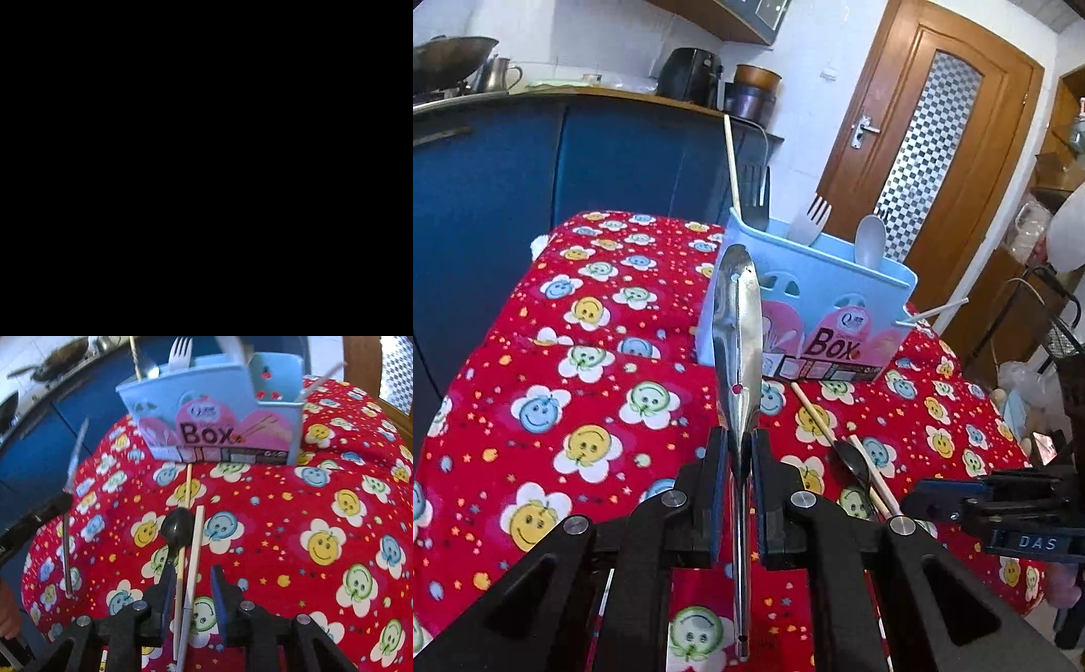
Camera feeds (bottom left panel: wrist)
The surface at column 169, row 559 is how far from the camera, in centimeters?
about 15.1 centimeters
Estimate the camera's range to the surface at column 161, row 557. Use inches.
about 6.2 inches
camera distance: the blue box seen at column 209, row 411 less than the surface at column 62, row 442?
yes
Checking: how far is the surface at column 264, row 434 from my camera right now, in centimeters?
about 16.6 centimeters
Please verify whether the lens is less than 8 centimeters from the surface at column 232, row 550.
no
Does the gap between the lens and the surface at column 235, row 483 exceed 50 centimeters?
no
